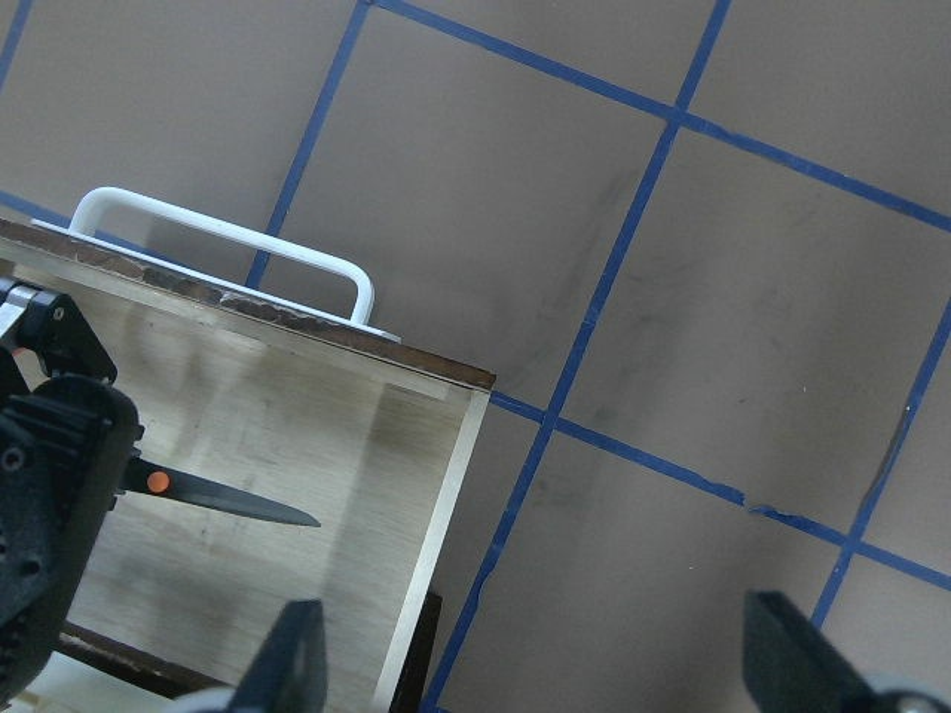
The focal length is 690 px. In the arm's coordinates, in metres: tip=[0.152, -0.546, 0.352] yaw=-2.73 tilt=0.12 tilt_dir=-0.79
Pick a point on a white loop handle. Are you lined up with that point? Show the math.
White loop handle: at (97, 201)
Spot straight below the gripper: (518, 443)
Gap right in the image ≈ -0.225 m
Gap up in the image ≈ 0.150 m
Image right, in the arm's axes = (cos(yaw), sin(yaw)) = (cos(-2.73), sin(-2.73)) = (-0.916, -0.400)
Image up, in the arm's axes = (-sin(yaw), cos(yaw)) = (0.400, -0.916)
Move = gap right × image right + gap up × image up = -0.225 × (-0.916, -0.400) + 0.150 × (0.400, -0.916) = (0.266, -0.047) m
New position = tip + move = (0.152, -0.546) + (0.266, -0.047) = (0.418, -0.593) m
Length of the move = √(0.266² + (-0.047)²) = 0.270 m
Lined up (within 0.02 m)? 0.270 ≥ 0.02, so no
